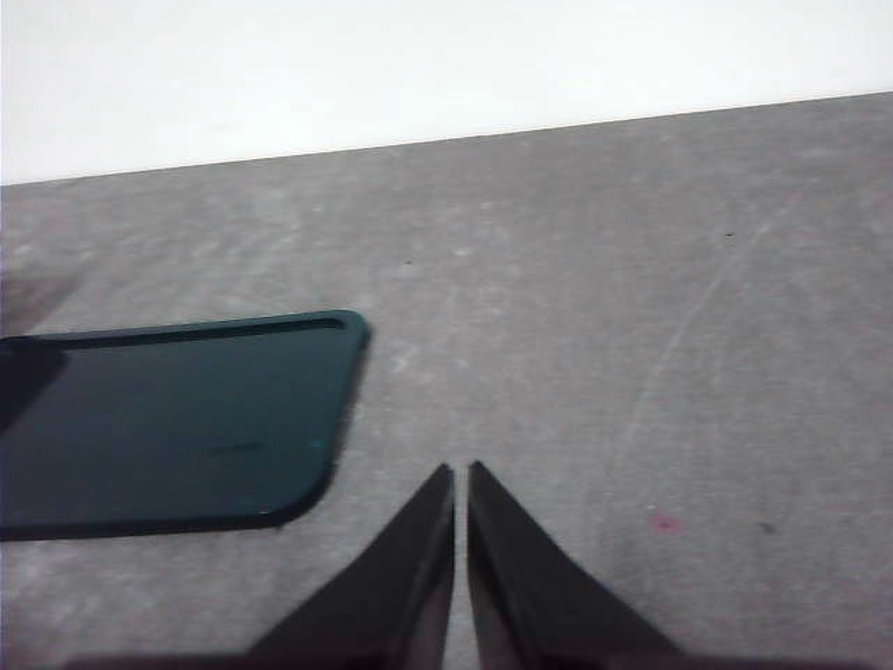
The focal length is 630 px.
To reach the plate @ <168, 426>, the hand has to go left.
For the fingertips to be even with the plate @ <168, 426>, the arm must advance 18 centimetres.
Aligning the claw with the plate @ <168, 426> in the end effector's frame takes 15 centimetres to the left and 9 centimetres down.
